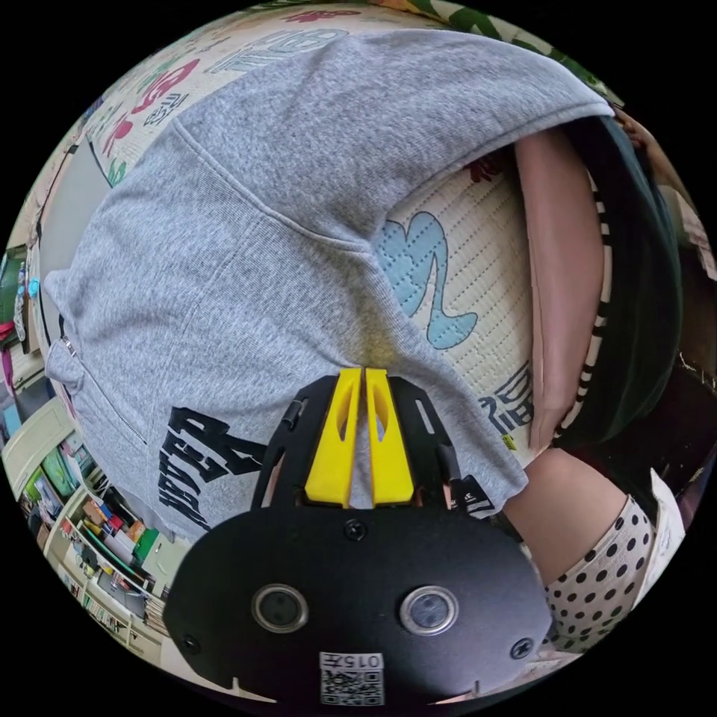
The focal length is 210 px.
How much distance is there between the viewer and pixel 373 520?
48mm

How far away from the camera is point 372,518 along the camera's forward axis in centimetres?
4.9

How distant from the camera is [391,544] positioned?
0.042 metres

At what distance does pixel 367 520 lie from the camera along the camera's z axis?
0.158 ft

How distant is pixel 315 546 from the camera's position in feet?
0.138

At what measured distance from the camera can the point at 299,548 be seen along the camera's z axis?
0.041 metres
